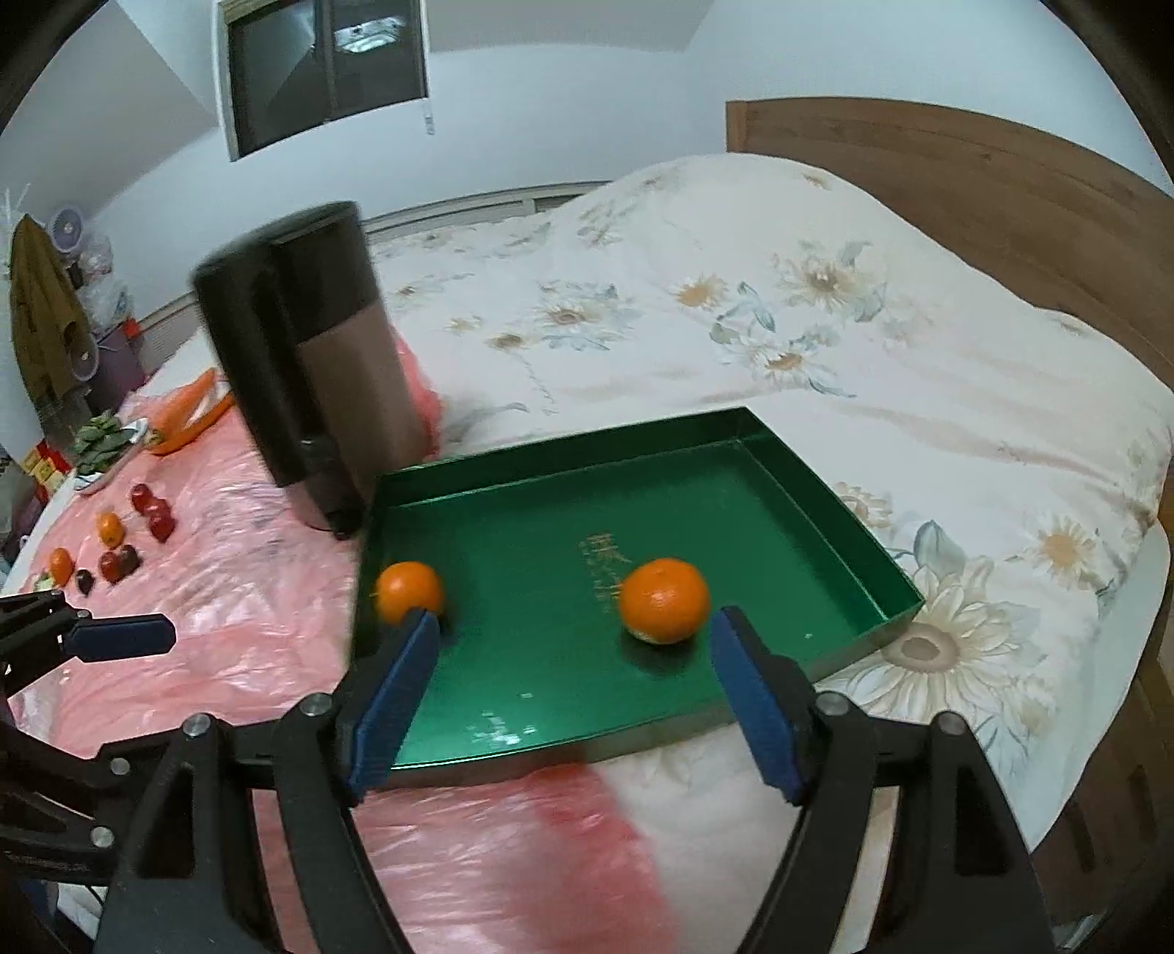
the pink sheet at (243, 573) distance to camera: 27.8 cm
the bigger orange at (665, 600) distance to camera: 20.8 cm
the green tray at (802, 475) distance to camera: 29.1 cm
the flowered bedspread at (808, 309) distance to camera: 50.6 cm
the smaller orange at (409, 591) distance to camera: 22.4 cm
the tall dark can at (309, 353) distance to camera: 24.4 cm
